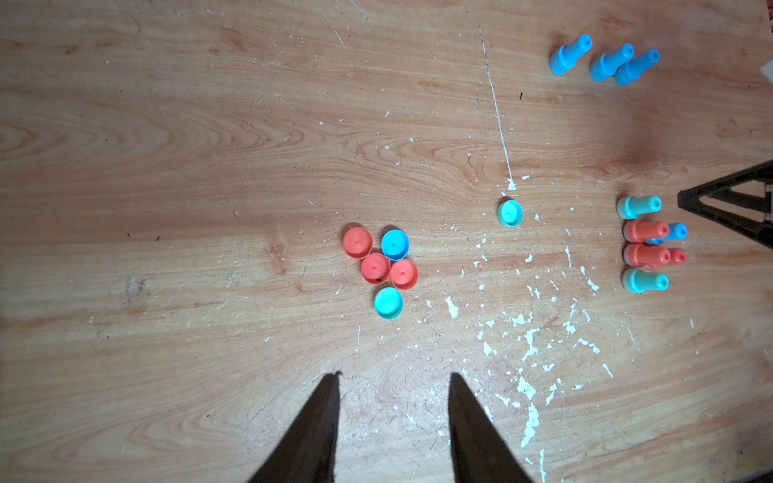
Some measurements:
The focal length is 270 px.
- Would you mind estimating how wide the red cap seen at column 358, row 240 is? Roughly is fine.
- Probably around 26 mm.
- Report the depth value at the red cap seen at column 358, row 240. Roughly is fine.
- Close to 243 mm.
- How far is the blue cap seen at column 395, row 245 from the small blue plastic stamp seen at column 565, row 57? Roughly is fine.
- approx 280 mm
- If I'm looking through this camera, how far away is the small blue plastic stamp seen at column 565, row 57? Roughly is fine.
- Estimated at 305 mm.
